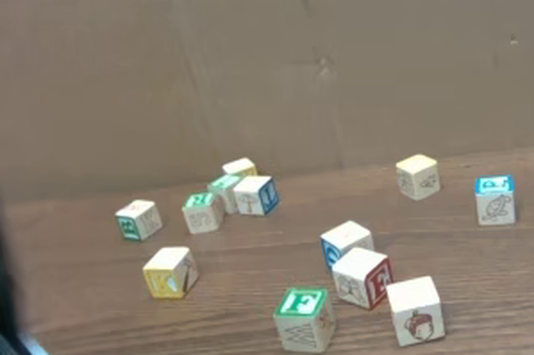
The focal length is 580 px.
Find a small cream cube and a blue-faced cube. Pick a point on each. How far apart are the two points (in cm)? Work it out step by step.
Small cream cube: at (417, 170), depth ≈ 54.1 cm
Blue-faced cube: at (492, 186), depth ≈ 47.9 cm
Gap in the image plane ≈ 5.5 cm
Depth gap = 54.1 - 47.9 = 6.2 cm
Straight-line distance = sqrt(gap in the image plane^2 + depth gap^2) = sqrt(5.5^2 + 6.2^2) = 8.3 cm
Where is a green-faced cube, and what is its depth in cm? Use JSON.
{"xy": [138, 216], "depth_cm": 58.2}
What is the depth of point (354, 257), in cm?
42.6
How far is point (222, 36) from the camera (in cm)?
61.9
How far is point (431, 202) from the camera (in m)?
0.541
